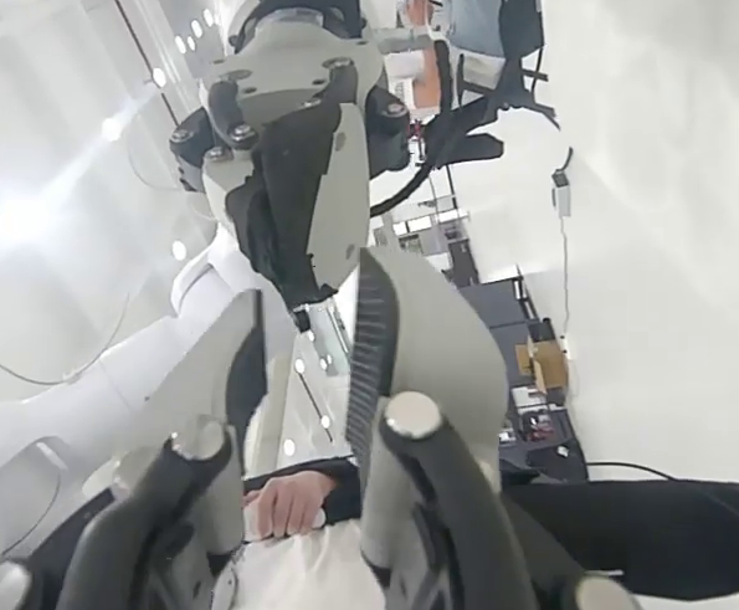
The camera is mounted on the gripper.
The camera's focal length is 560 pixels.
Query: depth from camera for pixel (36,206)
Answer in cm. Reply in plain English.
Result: Approximately 495.1 cm.
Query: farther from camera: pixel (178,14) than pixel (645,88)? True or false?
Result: True
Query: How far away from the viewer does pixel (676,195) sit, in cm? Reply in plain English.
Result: Pixel (676,195) sits about 27.7 cm away.
